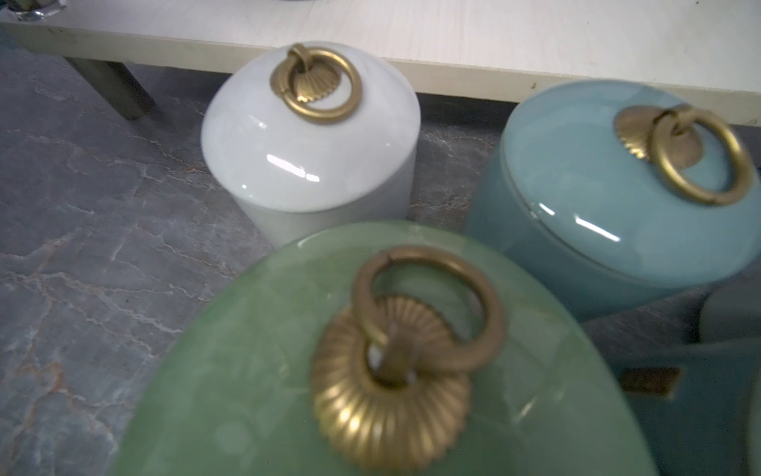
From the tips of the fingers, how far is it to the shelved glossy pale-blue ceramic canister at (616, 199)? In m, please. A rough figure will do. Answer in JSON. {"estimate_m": 0.09}
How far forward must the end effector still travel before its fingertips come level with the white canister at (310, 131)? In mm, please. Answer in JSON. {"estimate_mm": 16}
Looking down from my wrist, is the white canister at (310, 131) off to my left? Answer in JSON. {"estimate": true}
